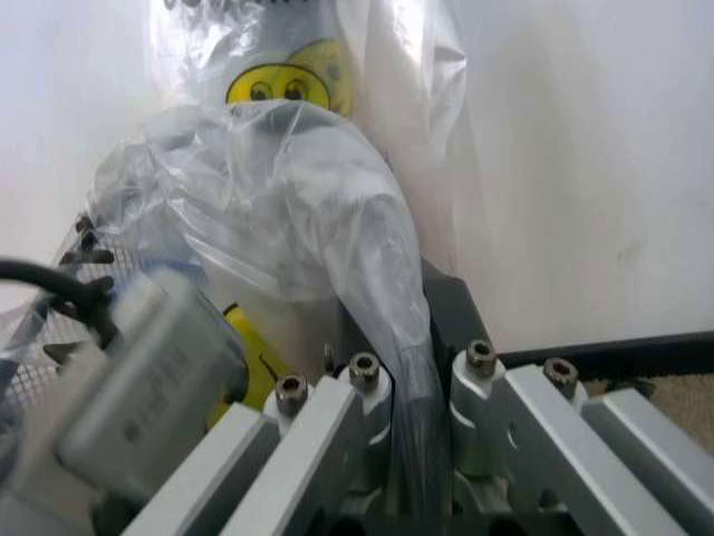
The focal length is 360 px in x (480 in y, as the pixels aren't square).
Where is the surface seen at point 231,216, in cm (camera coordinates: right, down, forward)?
(-4.2, -1.4, 12.7)

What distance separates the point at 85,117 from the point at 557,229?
593 millimetres

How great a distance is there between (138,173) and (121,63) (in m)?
0.355

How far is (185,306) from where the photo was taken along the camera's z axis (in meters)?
0.098

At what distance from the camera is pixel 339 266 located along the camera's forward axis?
9.9 centimetres

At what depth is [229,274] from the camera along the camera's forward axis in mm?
137

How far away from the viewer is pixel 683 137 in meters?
0.376

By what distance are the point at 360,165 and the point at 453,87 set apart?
0.184m

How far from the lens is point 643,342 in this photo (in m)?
0.477

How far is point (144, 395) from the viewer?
0.092m

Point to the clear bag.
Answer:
(280, 201)

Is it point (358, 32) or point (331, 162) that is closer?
point (331, 162)

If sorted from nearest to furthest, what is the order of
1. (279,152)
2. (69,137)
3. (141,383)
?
(141,383) → (279,152) → (69,137)

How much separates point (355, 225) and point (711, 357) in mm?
609

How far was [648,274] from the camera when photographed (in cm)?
44.1

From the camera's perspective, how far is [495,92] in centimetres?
38.1

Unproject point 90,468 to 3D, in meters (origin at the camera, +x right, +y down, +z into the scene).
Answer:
(-0.062, 0.035, 0.086)

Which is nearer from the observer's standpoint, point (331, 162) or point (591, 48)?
point (331, 162)
